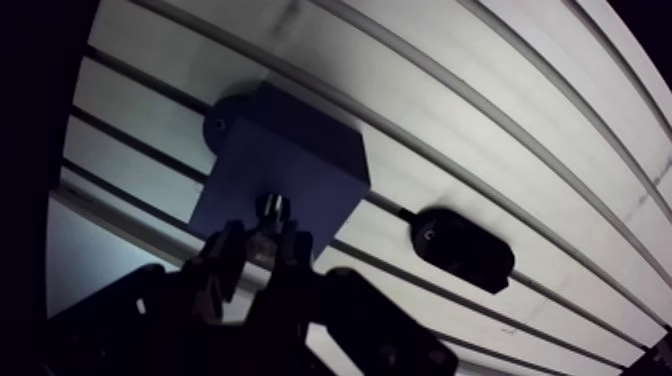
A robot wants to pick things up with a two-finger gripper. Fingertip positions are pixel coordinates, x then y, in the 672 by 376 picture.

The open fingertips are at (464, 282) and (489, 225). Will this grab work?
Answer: Yes

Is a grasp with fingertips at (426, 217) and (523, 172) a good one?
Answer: No

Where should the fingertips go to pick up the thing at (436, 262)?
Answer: [[460, 291], [517, 225]]

